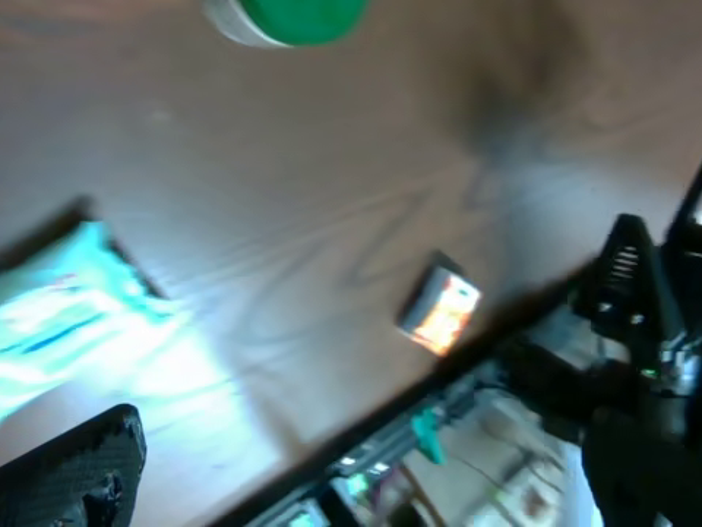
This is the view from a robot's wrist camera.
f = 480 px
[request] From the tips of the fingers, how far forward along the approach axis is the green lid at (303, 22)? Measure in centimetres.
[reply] 18.0 centimetres
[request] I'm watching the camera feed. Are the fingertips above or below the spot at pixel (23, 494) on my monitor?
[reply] above
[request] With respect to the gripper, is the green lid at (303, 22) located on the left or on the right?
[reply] left
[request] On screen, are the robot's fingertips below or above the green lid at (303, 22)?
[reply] below
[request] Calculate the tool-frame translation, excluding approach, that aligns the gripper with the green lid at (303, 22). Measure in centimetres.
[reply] left by 2.7 centimetres, then up by 7.6 centimetres
